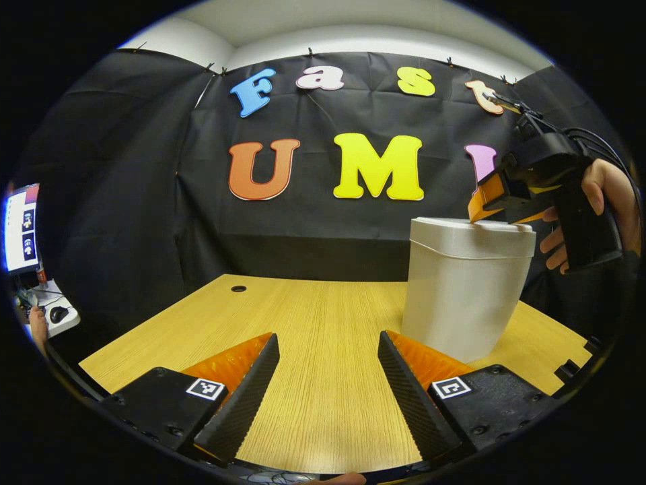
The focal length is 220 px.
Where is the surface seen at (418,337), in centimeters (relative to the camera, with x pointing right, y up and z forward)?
(15.7, -17.8, 30.0)

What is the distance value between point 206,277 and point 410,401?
2.909ft

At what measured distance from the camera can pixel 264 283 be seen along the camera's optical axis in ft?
2.307

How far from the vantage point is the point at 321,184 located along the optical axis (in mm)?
763

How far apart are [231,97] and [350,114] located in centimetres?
57.7

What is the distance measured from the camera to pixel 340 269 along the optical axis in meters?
0.769

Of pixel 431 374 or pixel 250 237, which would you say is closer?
pixel 431 374

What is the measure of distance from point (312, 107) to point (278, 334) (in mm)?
935

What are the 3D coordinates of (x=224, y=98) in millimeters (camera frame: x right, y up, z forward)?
(-476, 780, 717)

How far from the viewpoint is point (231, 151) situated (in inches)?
29.44

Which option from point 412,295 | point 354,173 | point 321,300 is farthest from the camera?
point 354,173

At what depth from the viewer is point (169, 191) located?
69.0 centimetres

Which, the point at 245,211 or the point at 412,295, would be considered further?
the point at 245,211

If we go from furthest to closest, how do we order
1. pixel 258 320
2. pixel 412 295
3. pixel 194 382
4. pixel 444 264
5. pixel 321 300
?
pixel 321 300, pixel 258 320, pixel 412 295, pixel 444 264, pixel 194 382

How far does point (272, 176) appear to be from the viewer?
2.500ft

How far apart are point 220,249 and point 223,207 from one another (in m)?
0.189

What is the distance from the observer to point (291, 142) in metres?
0.755

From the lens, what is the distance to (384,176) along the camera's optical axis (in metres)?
0.736

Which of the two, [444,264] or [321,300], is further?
[321,300]

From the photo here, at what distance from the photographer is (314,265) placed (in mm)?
774

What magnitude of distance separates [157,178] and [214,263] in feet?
1.529

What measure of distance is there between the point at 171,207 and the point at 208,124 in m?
0.440

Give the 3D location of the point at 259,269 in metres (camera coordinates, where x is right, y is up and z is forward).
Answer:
(-0.241, -0.113, 0.783)
